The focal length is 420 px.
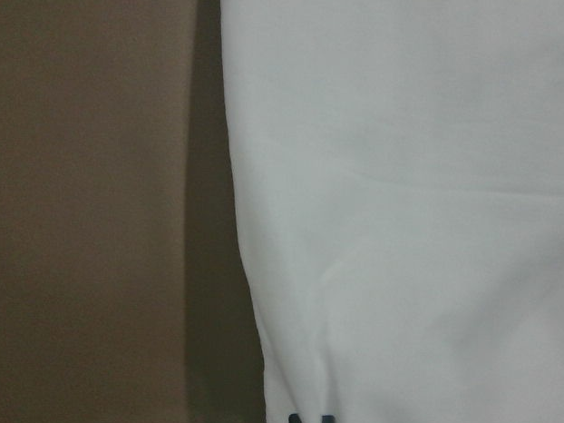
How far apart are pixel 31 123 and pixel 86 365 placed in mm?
88

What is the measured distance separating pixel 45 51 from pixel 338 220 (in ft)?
0.422

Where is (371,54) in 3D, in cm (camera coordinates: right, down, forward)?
(4.1, -7.3, 19.5)

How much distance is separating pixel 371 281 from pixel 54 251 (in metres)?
0.124

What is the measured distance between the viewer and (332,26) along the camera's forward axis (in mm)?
188

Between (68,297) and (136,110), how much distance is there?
2.88 inches

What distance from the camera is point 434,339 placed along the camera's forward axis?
18.9 cm

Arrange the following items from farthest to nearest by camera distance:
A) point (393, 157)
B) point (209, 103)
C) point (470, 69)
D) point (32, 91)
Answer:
point (470, 69)
point (393, 157)
point (209, 103)
point (32, 91)

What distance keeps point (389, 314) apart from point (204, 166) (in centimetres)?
10.0

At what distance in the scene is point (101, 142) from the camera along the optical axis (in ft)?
0.514

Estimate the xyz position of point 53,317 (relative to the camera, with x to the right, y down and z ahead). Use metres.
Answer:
(-0.081, 0.037, 0.149)

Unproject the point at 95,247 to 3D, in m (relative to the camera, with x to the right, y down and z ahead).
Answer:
(-0.068, 0.013, 0.154)

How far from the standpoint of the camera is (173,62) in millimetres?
167

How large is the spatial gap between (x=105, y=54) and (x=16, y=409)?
5.13 inches

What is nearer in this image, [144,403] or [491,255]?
[144,403]

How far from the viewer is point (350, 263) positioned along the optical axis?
0.588ft

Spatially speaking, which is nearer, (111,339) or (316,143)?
(111,339)

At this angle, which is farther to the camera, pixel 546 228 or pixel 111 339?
pixel 546 228

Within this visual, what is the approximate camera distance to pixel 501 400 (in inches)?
8.09

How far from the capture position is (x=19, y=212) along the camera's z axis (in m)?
0.146

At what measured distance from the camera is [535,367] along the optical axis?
214mm

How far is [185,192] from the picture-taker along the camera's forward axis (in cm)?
16.6

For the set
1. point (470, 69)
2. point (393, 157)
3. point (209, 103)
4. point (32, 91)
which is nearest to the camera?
point (32, 91)
